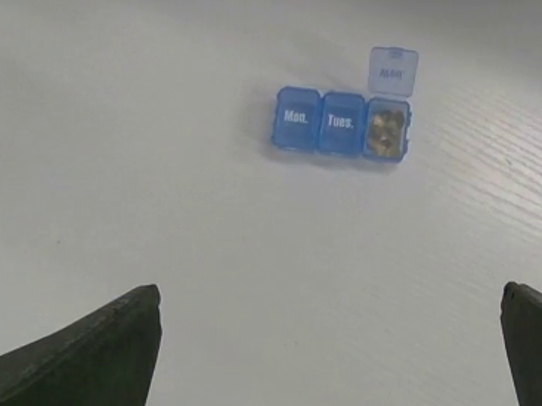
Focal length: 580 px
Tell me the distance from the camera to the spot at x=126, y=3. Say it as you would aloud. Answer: four hundred twenty-five millimetres
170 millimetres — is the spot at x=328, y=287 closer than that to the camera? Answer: no
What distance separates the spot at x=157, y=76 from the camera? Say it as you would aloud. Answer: four hundred twelve millimetres
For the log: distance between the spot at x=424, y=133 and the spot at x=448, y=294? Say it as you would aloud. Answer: one hundred seven millimetres
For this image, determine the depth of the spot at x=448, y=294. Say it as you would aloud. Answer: three hundred fifty-six millimetres
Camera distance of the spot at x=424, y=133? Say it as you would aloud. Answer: three hundred seventy-five millimetres
